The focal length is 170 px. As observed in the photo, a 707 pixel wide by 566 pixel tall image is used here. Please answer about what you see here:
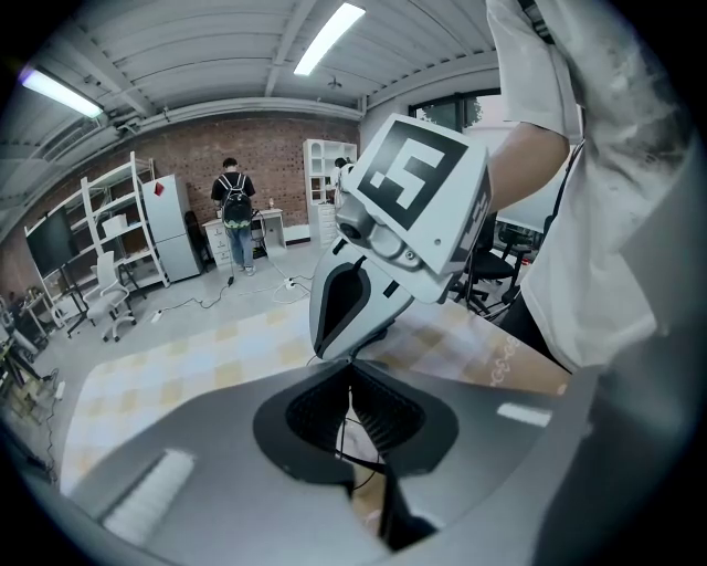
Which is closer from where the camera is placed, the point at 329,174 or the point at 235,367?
the point at 235,367

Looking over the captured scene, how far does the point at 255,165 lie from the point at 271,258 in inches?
67.68

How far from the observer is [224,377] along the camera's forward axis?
0.138 meters

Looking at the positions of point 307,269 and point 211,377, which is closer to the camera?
point 211,377

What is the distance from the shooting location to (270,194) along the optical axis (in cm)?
275.9

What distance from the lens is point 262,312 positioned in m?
1.490

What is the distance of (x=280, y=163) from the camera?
2.597 m

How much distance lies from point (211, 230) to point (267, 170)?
4.864 ft

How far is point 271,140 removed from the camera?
7.628 feet

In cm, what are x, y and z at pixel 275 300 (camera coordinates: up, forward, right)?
(-22.9, 167.5, -77.0)

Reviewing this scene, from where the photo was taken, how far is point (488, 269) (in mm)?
1066

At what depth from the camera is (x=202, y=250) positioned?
225.9 centimetres

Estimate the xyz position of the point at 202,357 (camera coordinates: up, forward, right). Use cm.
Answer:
(-9.6, 15.2, -17.6)

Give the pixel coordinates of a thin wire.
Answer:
[341, 438]

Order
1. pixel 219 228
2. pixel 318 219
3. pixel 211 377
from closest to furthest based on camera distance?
1. pixel 211 377
2. pixel 219 228
3. pixel 318 219

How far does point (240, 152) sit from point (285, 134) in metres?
0.885

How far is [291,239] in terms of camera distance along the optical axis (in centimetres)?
333.3

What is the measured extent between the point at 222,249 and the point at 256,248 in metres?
0.743
